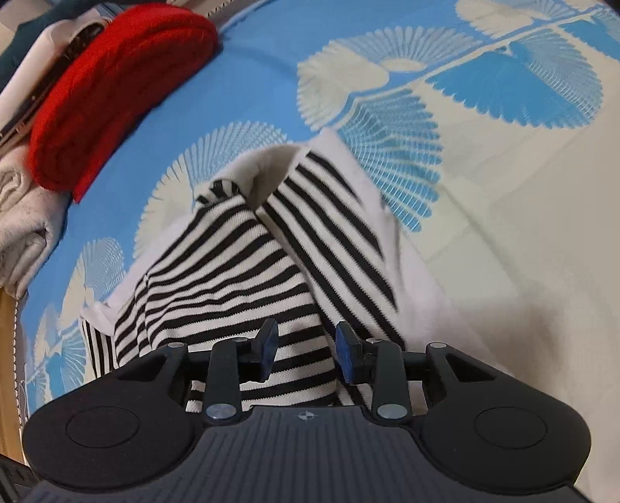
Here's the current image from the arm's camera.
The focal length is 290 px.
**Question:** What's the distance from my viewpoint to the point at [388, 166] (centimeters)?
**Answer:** 24.0 centimeters

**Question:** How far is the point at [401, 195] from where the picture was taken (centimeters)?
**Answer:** 22.5 centimeters

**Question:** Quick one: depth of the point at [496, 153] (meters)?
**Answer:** 0.197 meters

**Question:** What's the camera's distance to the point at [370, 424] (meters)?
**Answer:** 0.053 meters

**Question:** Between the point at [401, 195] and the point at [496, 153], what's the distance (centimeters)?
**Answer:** 9.6 centimeters

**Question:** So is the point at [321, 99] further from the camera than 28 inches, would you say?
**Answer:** no

